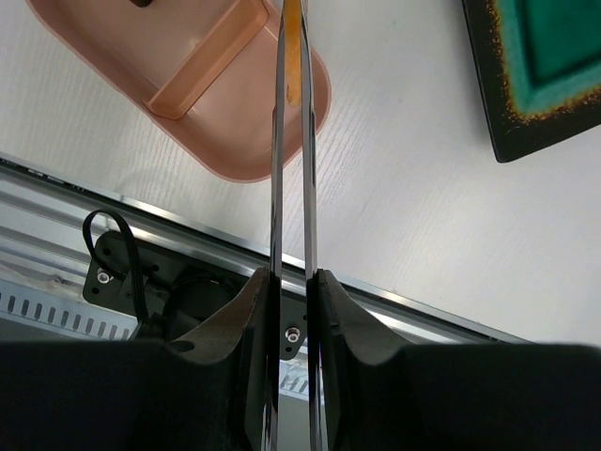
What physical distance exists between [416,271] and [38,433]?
0.340 m

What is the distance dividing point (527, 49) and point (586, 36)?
45 millimetres

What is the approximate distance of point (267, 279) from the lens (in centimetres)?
12.6

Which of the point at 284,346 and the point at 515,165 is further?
the point at 284,346

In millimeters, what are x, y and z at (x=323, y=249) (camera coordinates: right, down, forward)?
(19, 18, 324)

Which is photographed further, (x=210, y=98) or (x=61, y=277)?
(x=61, y=277)

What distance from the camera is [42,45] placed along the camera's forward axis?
244 millimetres

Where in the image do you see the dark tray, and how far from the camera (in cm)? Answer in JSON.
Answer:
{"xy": [526, 127], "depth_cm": 27.8}

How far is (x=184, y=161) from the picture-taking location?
28.3 cm

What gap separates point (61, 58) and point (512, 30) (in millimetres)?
314

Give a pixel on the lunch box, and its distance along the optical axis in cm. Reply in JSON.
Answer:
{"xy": [221, 141], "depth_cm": 27.4}

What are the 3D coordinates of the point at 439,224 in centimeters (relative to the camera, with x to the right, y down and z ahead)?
(12.3, -0.4, 32.6)

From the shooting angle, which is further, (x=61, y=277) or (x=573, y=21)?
(x=61, y=277)

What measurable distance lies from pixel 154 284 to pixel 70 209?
0.294ft

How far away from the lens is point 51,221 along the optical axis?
0.955 ft

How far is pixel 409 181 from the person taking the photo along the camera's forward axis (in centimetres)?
30.7

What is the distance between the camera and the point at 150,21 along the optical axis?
0.784 ft

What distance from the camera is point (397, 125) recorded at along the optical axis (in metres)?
0.288

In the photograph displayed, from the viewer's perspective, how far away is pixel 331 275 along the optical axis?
0.438 feet
